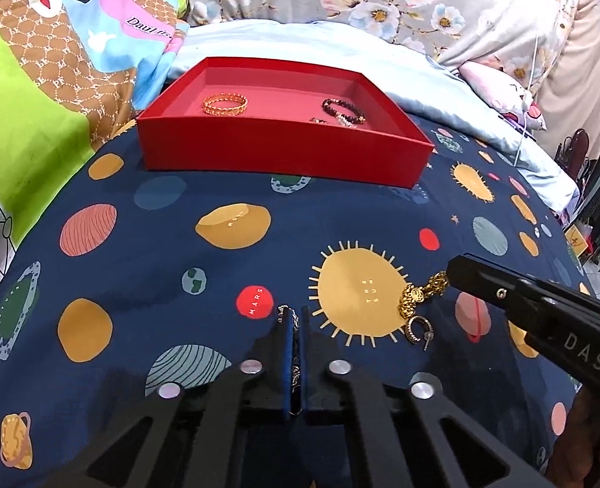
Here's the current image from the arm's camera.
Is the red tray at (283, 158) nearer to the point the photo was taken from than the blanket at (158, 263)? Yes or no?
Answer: No
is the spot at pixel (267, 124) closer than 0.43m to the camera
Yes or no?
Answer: Yes
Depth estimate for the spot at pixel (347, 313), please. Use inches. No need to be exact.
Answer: About 6in
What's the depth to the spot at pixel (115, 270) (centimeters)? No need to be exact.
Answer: About 13cm
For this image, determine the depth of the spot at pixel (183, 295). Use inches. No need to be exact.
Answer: About 5in
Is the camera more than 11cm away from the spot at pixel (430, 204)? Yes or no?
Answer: Yes
